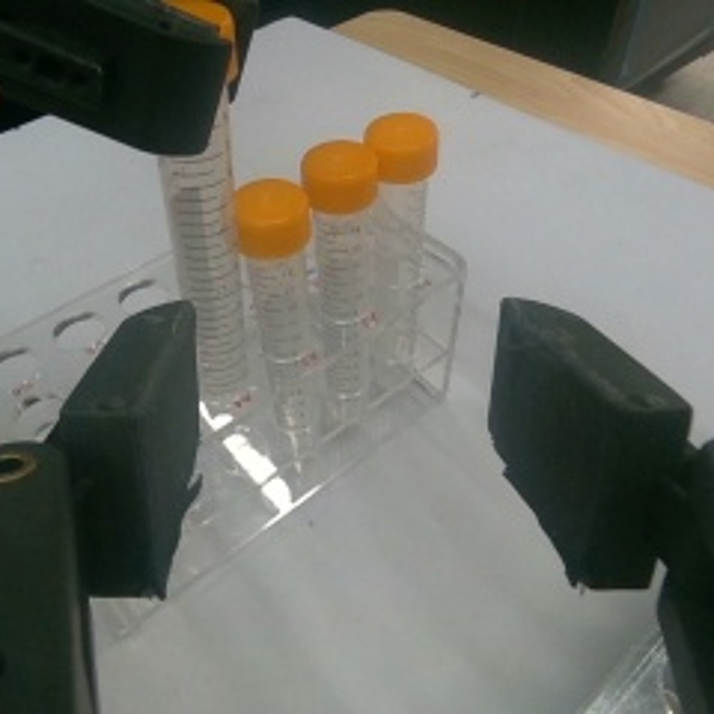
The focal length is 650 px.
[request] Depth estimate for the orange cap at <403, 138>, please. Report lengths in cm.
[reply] 18 cm
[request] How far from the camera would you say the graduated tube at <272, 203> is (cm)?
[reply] 16 cm
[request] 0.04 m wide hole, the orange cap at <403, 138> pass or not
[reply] yes
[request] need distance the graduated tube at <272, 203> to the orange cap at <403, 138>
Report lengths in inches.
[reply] 2 in
